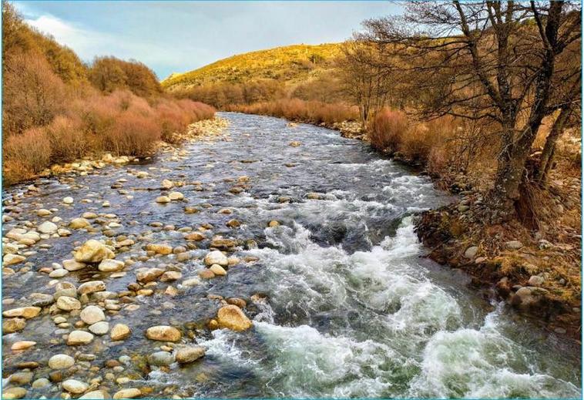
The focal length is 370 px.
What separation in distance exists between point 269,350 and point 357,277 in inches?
84.5

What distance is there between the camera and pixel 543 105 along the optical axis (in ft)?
18.6

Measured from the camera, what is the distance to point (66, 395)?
338 centimetres

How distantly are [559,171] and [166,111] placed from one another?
18819mm

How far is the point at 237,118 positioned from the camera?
36344 mm

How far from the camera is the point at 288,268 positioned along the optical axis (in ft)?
20.3

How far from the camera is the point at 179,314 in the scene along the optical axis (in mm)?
4809

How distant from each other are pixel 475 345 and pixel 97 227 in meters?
6.84

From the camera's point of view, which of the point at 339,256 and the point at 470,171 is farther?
the point at 470,171

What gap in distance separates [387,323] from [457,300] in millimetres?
1206

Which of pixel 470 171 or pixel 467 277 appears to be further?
pixel 470 171

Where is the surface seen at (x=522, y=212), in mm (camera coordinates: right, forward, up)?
(4004, 6461, -214)

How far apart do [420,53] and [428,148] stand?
6.87 metres

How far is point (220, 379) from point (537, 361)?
345 cm

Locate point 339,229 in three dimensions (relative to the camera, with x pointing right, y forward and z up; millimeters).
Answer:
(990, 7781, -612)

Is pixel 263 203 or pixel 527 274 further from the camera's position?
pixel 263 203

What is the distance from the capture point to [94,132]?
14.1 metres

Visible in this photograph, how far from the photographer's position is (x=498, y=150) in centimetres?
661

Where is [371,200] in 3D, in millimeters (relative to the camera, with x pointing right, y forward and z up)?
(2038, 9516, -20)

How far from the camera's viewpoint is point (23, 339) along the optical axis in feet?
13.6

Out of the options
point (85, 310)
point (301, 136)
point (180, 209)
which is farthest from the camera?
point (301, 136)

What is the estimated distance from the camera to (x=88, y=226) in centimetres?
742

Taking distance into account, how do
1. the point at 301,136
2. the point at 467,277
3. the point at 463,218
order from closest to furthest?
the point at 467,277, the point at 463,218, the point at 301,136
